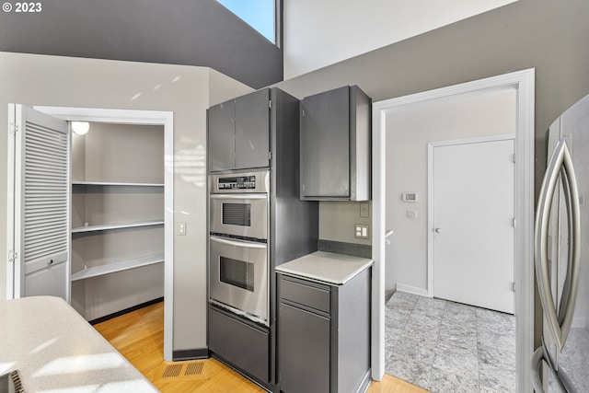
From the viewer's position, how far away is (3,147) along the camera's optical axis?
80.0 inches

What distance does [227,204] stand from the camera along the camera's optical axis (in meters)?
2.12

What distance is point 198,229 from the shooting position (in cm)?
229

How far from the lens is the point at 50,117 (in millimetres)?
1985

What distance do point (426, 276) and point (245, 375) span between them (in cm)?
263

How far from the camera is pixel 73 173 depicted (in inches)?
108

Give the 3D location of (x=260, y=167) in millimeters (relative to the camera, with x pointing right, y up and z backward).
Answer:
(-249, 218, -1897)

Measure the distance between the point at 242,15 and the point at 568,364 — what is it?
461 cm

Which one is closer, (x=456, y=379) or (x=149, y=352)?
(x=456, y=379)

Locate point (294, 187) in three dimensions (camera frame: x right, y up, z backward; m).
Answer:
(0.00, 0.07, -2.01)

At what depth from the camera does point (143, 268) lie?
325cm

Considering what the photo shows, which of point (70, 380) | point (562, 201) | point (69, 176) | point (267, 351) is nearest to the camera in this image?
point (70, 380)

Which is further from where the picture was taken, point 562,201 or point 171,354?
point 171,354

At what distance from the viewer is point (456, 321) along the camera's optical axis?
2834 mm

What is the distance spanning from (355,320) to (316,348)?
350mm

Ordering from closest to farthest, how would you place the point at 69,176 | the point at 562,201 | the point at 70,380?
1. the point at 70,380
2. the point at 562,201
3. the point at 69,176

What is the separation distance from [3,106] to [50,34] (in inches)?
32.9

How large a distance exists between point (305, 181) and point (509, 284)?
9.37 ft

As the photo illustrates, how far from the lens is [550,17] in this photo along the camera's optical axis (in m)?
1.45

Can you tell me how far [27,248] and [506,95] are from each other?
4688mm

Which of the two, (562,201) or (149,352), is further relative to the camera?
(149,352)

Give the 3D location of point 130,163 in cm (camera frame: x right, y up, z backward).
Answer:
(-203, 41, -317)

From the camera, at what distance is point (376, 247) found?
6.73ft
